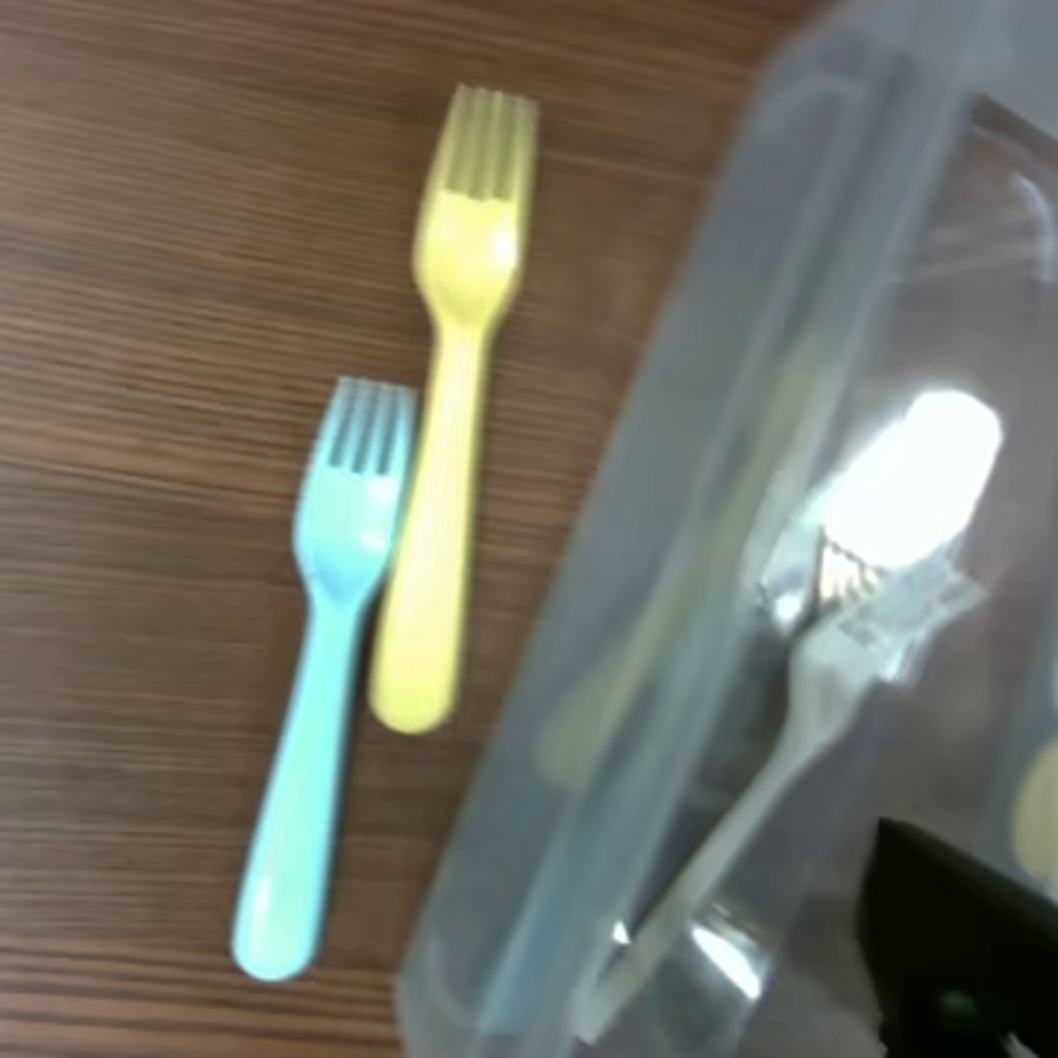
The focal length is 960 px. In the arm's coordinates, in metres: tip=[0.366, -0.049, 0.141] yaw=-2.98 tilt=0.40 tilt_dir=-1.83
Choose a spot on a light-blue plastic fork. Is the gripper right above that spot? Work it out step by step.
Light-blue plastic fork: at (339, 533)
Going straight down, the gripper lands at: (303, 605)
Gap right in the picture: about 0.008 m
Gap up in the picture: about 0.019 m
Picture right, in the arm's axes = (cos(yaw), sin(yaw)) = (cos(-2.98), sin(-2.98)) = (-0.987, -0.161)
Picture up, in the arm's axes = (-sin(yaw), cos(yaw)) = (0.161, -0.987)
Move = gap right * picture right + gap up * picture up = 0.008 * (-0.987, -0.161) + 0.019 * (0.161, -0.987) = (-0.005, -0.020) m
Goal = tip + move = (0.366, -0.049) + (-0.005, -0.020) = (0.361, -0.069) m
Distance to move = sqrt((-0.005)^2 + (-0.020)^2) = 0.021 m
Lined up (within 0.02 m)? 0.021 >= 0.02, so no
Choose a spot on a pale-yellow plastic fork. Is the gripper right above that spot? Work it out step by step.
Pale-yellow plastic fork: at (477, 201)
Going straight down, the gripper lands at: (303, 605)
Gap right in the picture: about 0.042 m
Gap up in the picture: about 0.103 m
Picture right, in the arm's axes = (cos(yaw), sin(yaw)) = (cos(-2.98), sin(-2.98)) = (-0.987, -0.161)
Picture up, in the arm's axes = (-sin(yaw), cos(yaw)) = (0.161, -0.987)
Move = gap right * picture right + gap up * picture up = 0.042 * (-0.987, -0.161) + 0.103 * (0.161, -0.987) = (-0.025, -0.108) m
Goal = tip + move = (0.366, -0.049) + (-0.025, -0.108) = (0.341, -0.157) m
Distance to move = sqrt((-0.025)^2 + (-0.108)^2) = 0.111 m
Lined up (within 0.02 m)? 0.111 >= 0.02, so no
